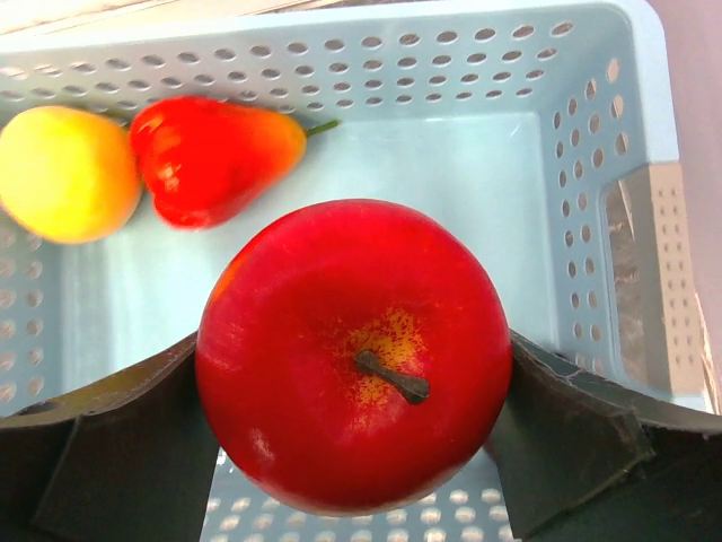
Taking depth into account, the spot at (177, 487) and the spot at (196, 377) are 0.024 m apart.
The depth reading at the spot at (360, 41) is 0.172 m.
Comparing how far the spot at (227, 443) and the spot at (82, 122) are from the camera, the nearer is the spot at (227, 443).
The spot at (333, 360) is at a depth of 0.092 m.
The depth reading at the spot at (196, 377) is 0.103 m.
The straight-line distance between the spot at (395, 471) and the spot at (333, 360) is 0.026 m.
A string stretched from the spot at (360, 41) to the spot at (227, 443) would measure 0.152 m.
